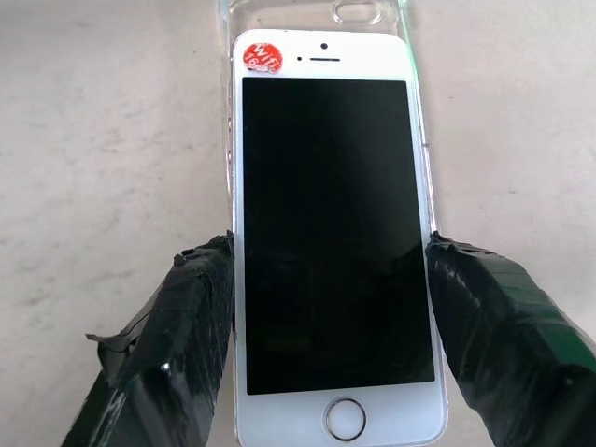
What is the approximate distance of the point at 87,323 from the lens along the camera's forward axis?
0.100 m

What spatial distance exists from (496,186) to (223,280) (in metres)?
0.088

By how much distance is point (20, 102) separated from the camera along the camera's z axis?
0.345ft

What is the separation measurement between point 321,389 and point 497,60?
0.379ft

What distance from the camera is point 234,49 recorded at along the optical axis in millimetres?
110

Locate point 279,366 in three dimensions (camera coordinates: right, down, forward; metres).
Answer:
(-0.005, 0.036, 0.092)

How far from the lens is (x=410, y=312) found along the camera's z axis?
0.096 m

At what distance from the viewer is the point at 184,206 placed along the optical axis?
0.107 m

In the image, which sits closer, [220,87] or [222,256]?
[222,256]

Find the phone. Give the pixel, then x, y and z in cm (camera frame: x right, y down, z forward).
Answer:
[333,244], at (1.0, 0.6, 9.9)

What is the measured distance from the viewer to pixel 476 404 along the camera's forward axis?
7.3 centimetres

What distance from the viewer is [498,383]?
0.213 ft

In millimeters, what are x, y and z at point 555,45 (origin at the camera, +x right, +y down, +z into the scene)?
(86, -60, 124)

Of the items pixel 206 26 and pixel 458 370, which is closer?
pixel 458 370

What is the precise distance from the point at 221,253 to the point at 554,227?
0.337 ft

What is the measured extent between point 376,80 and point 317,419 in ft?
0.319

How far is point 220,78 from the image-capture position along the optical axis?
0.111 metres
